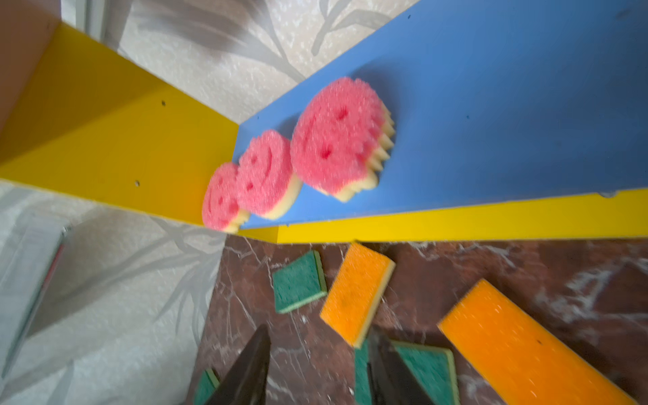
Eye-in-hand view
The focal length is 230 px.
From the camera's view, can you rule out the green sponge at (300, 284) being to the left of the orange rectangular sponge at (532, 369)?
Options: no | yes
no

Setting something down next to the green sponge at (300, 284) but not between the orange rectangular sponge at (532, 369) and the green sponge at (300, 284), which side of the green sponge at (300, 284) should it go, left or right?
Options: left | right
left

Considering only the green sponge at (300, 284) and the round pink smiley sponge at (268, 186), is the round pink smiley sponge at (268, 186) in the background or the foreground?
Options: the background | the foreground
the foreground

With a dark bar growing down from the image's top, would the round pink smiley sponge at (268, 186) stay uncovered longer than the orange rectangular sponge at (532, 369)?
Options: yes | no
no

